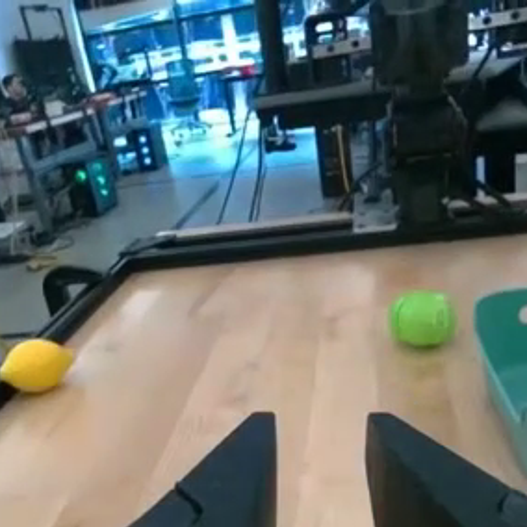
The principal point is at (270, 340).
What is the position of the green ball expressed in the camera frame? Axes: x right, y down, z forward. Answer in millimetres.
[112, -16, 444]

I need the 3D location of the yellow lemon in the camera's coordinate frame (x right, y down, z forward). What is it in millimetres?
[-184, 20, 472]

